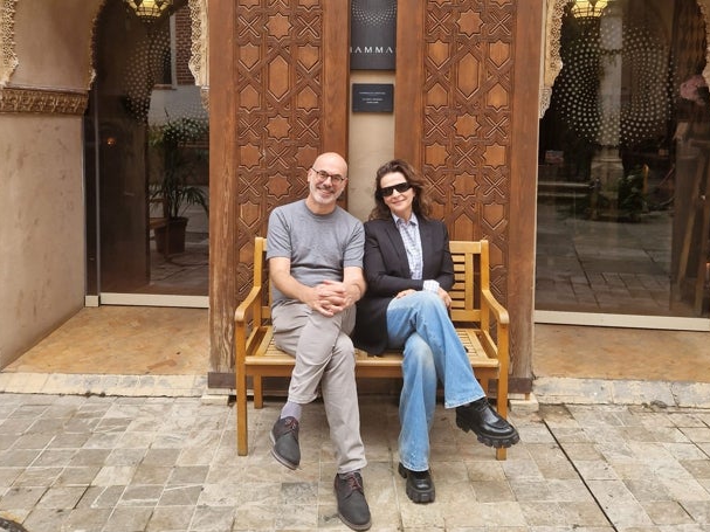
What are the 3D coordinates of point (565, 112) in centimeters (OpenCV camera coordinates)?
(157, -114, 645)

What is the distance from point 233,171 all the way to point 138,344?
1722mm

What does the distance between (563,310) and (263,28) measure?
10.6ft

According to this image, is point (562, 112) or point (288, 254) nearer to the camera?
point (288, 254)

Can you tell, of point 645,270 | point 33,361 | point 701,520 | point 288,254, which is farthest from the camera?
point 645,270

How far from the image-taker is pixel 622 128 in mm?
6433

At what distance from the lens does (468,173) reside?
4.98 meters

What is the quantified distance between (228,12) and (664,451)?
3358 millimetres

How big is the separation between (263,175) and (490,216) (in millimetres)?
1334

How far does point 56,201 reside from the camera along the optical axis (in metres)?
6.31

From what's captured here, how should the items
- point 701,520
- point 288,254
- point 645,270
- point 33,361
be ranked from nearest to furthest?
point 701,520, point 288,254, point 33,361, point 645,270

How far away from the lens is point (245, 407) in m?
4.36

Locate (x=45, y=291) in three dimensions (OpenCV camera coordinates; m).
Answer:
(-2.20, 0.18, 6.16)

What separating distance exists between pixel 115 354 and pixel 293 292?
6.72ft

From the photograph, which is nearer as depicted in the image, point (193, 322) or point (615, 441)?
point (615, 441)

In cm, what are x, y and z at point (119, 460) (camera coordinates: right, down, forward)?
(-117, 97, 433)

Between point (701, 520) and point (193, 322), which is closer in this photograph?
point (701, 520)

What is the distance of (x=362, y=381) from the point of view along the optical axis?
17.3 ft

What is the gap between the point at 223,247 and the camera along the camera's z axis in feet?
16.6

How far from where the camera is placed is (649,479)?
4.14 meters

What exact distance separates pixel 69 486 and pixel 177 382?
1367 millimetres

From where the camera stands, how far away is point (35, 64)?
577cm

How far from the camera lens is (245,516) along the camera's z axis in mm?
3755
